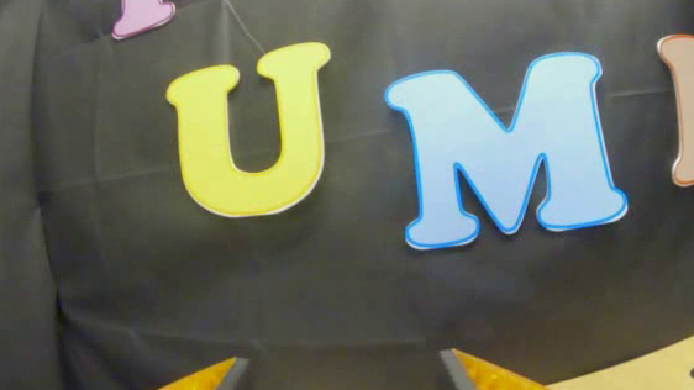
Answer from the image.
Operator: Tell me the distance between the camera and the spot at (345, 175). Answer in centimetres. Digits only.
Robot: 32.7
Operator: Estimate the camera's range to the spot at (629, 211). Answer in centimetres. Digits only.
Robot: 28.0
Operator: Is the spot at (626, 122) more remote from the camera than the spot at (74, 321)? Return a boolean.
Robot: false
